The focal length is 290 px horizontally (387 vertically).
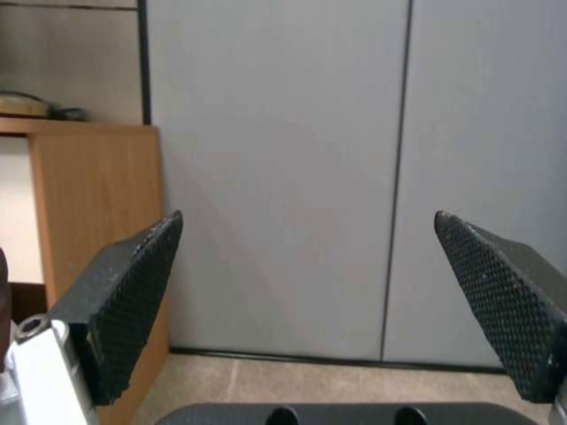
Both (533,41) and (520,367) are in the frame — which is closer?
(520,367)

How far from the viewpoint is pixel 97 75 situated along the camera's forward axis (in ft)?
2.025

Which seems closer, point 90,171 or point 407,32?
point 90,171

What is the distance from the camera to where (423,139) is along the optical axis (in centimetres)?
61.1

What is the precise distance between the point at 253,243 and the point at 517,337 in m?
0.617

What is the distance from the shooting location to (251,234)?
677 mm

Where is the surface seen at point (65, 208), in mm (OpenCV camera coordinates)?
(-294, 0, 388)

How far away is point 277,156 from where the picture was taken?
0.639 metres

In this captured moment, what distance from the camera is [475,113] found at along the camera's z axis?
594mm

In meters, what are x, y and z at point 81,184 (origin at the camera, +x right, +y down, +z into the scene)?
(-0.291, -0.027, 0.417)

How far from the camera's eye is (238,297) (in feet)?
2.334

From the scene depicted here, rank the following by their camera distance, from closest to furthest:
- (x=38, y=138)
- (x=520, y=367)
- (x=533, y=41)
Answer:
(x=520, y=367)
(x=38, y=138)
(x=533, y=41)

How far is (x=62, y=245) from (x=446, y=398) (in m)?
0.773

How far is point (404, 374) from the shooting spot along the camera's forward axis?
0.699 m

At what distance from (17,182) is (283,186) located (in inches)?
17.44

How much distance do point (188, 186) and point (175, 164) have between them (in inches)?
1.82

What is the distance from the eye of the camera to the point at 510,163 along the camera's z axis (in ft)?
1.992

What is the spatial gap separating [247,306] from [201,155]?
11.62 inches

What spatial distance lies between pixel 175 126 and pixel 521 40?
72.3cm

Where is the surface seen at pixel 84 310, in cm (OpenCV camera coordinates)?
(-5.0, 1.9, 7.2)

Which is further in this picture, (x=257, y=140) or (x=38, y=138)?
(x=257, y=140)

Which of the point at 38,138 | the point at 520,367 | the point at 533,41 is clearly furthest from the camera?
the point at 533,41

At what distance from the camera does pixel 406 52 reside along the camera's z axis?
58.2 centimetres
